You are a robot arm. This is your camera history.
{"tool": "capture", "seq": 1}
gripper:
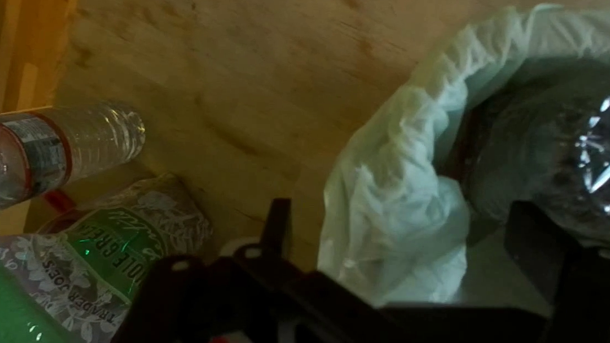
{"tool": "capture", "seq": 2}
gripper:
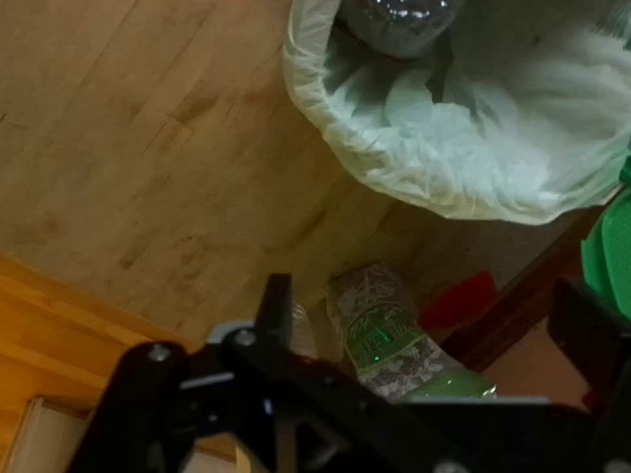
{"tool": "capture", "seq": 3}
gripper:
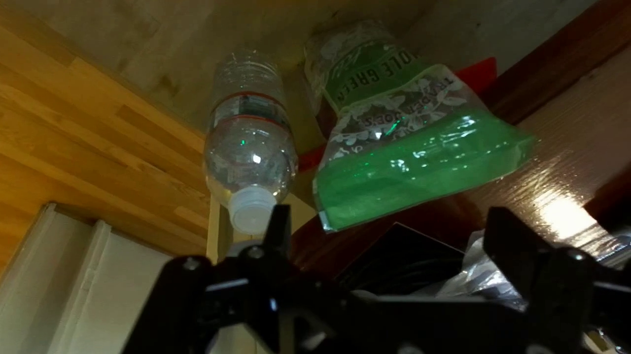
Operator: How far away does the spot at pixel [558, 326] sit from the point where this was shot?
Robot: About 0.077 m
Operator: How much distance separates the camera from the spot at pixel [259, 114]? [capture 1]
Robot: About 0.373 m
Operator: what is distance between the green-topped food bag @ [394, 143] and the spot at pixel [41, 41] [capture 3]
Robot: About 1.312 m
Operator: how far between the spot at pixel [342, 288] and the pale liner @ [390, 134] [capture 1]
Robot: About 0.063 m
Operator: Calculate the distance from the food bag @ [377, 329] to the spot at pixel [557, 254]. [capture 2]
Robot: About 0.179 m
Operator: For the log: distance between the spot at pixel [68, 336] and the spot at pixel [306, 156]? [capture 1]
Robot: About 0.221 m
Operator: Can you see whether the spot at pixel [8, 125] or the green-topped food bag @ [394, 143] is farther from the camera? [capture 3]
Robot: The spot at pixel [8, 125]
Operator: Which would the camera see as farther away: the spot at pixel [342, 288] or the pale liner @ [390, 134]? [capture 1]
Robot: The pale liner @ [390, 134]
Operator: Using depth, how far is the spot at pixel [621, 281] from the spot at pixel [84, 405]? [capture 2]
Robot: About 1.858 m
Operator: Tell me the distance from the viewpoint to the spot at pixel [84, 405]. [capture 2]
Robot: About 1.740 m
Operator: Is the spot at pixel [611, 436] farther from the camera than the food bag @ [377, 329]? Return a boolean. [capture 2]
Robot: False
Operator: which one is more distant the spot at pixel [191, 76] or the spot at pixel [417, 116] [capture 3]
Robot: The spot at pixel [191, 76]
